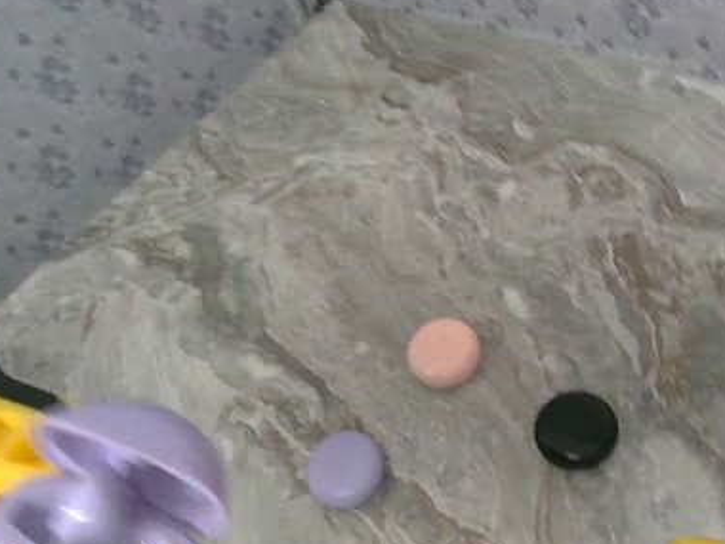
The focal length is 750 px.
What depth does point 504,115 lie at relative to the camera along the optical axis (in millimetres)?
640

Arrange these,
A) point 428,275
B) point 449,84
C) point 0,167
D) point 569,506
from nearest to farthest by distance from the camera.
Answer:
1. point 569,506
2. point 428,275
3. point 449,84
4. point 0,167

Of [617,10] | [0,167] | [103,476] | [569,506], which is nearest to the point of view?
[103,476]

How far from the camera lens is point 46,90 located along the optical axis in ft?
2.476

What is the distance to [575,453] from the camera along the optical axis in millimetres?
411

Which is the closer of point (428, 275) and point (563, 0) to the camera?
point (428, 275)

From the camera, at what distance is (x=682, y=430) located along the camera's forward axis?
41.4 cm

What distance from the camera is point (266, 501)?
48.8 centimetres

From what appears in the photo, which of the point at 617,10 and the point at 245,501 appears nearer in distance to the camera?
the point at 245,501

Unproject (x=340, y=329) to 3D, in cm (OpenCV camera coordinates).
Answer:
(-1.5, 4.3, 55.6)

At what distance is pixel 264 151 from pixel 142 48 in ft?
0.640

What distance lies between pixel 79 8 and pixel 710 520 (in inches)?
27.68

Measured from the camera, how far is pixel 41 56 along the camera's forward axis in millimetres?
740

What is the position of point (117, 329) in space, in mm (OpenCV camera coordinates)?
(-203, 48, 644)

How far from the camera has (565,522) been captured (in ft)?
1.335

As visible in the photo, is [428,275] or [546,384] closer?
[546,384]

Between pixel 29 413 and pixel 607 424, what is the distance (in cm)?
31.8

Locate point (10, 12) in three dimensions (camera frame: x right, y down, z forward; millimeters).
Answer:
(-315, -234, 709)

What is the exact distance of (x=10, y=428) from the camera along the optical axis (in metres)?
0.195

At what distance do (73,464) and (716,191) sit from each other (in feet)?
1.560

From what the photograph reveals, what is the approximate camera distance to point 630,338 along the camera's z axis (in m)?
0.463

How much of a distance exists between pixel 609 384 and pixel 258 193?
0.373 meters

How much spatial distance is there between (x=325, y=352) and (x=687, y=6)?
392mm
